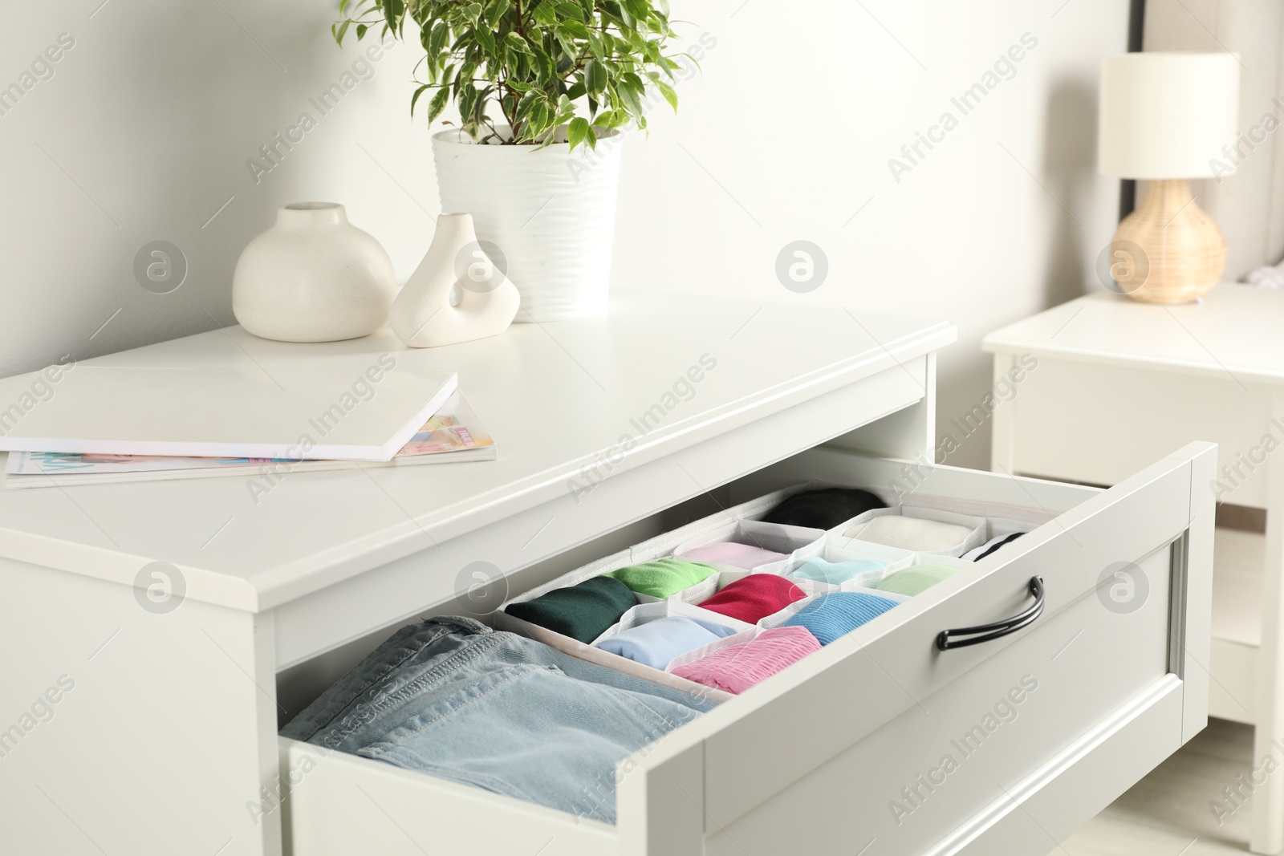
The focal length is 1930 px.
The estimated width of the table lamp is 0.6 feet.
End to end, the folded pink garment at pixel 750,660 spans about 0.3 feet.
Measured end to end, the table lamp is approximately 1.2 feet.
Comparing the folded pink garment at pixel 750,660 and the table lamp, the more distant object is the table lamp.
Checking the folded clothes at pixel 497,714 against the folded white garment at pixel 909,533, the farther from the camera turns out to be the folded white garment.
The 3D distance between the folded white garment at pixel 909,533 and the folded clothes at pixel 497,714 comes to 1.6 feet.
